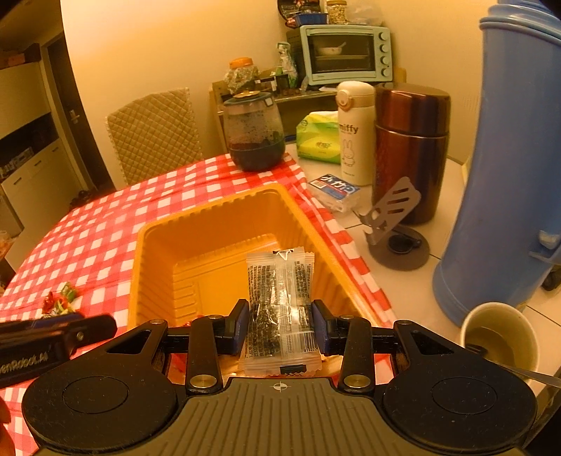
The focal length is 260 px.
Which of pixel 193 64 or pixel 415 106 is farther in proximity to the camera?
pixel 193 64

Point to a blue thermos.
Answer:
(519, 158)

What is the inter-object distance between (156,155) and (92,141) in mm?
2218

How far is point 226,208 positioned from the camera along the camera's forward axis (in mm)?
352

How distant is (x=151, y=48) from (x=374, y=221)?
4.498 feet

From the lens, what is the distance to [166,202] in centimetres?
50.4

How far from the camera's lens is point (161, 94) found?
0.956 meters

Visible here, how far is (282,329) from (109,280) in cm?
35.5

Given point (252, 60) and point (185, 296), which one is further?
point (252, 60)

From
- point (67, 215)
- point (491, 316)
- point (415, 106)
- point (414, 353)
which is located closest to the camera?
point (414, 353)

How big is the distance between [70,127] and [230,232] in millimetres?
3291

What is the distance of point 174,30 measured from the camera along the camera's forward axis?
35.89 inches

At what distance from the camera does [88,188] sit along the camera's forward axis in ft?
8.428

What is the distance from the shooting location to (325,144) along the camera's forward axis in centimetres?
52.2

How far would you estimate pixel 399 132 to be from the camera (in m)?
0.288

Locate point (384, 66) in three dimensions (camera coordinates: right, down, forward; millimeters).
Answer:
(497, -832, 966)

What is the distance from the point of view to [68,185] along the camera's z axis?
2226 millimetres

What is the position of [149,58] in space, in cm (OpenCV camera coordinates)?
(-65.7, -93.5, 96.5)
